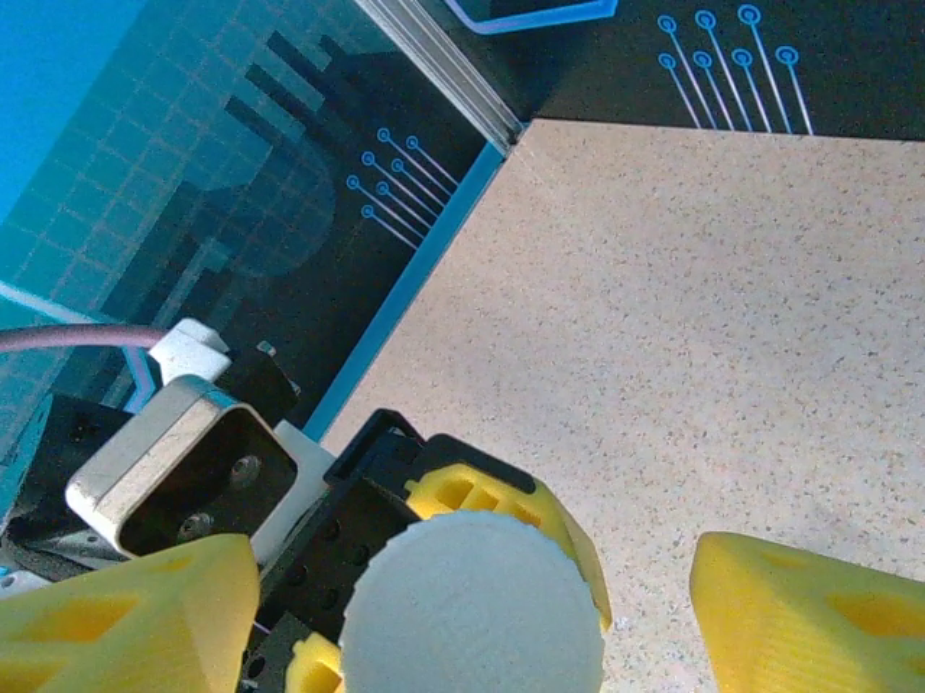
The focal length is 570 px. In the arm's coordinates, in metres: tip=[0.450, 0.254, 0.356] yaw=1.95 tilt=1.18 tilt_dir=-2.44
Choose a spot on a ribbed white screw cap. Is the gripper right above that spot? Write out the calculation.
Ribbed white screw cap: at (474, 608)
Where the gripper would land: (473, 562)
Gap right in the picture ≈ 0.001 m
Gap up in the picture ≈ -0.008 m
Picture right, in the arm's axes = (cos(yaw), sin(yaw)) = (cos(1.95), sin(1.95)) = (-0.370, 0.929)
Picture up, in the arm's axes = (-sin(yaw), cos(yaw)) = (-0.929, -0.370)
Move = gap right × picture right + gap up × picture up = 0.001 × (-0.370, 0.929) + (-0.008) × (-0.929, -0.370) = (0.007, 0.004) m
Goal = tip + move = (0.450, 0.254) + (0.007, 0.004) = (0.457, 0.258) m
Distance to move = √(0.007² + 0.004²) = 0.008 m
Lined up (within 0.02 m)? 0.008 < 0.02, so yes
